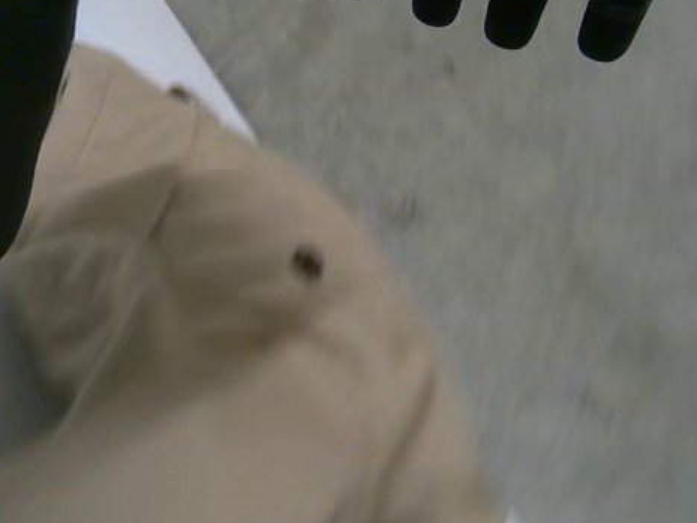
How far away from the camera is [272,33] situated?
514mm

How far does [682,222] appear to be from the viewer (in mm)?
438

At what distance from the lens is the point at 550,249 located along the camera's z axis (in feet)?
1.536

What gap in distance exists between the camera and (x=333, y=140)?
51.0cm

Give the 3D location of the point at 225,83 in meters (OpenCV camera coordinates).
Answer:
(-0.113, -0.164, 0.534)

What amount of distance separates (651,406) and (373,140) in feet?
0.993

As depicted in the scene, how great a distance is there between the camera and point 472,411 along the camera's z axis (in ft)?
1.656

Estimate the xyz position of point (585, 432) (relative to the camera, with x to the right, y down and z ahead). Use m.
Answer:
(0.188, 0.135, 0.480)

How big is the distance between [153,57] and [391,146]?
202mm

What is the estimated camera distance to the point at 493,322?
489 mm

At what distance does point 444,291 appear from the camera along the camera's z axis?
49.9 cm

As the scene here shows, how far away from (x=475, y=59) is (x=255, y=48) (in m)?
0.195

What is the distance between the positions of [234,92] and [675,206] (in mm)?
374

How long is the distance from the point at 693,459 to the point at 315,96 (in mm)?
415

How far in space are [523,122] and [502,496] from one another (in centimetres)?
31.0

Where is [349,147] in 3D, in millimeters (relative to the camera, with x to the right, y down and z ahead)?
(1, -98, 506)

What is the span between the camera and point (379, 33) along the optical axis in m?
0.486

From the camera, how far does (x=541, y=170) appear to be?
0.462 m
